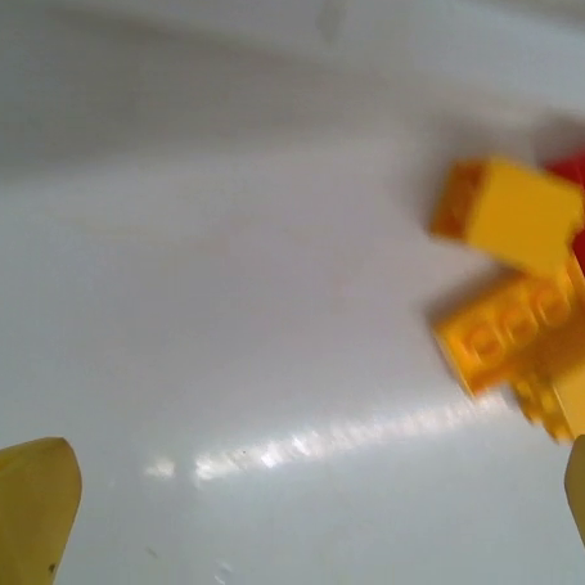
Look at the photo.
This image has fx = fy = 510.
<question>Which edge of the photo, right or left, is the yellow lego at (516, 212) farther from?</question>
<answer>left</answer>
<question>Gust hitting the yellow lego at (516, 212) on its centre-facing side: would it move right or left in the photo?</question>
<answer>right</answer>
